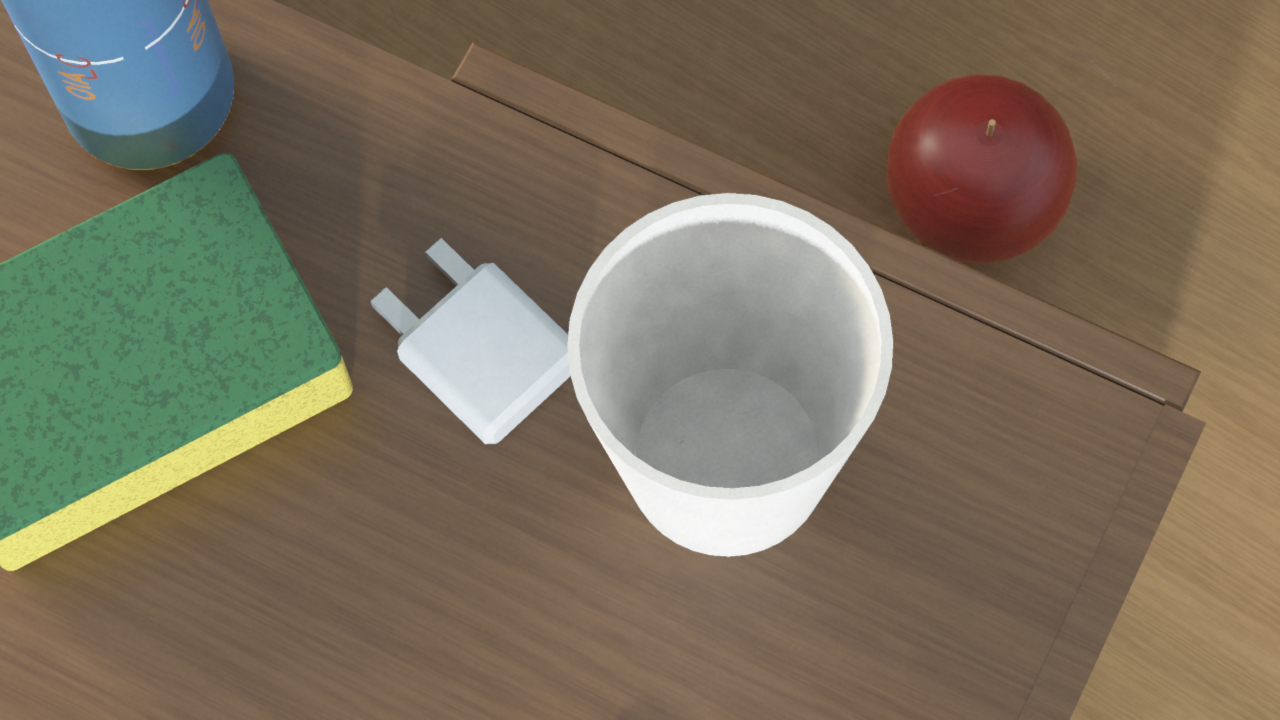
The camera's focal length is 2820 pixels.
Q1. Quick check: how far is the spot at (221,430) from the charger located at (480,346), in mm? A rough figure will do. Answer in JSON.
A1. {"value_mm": 78}

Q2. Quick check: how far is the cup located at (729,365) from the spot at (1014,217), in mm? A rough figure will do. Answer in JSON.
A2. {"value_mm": 272}

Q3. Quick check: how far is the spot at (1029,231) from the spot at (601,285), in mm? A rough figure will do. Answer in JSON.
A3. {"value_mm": 369}

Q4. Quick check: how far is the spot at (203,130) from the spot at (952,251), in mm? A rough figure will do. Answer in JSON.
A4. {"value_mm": 346}

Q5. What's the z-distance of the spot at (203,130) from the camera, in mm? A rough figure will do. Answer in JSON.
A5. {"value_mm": 839}

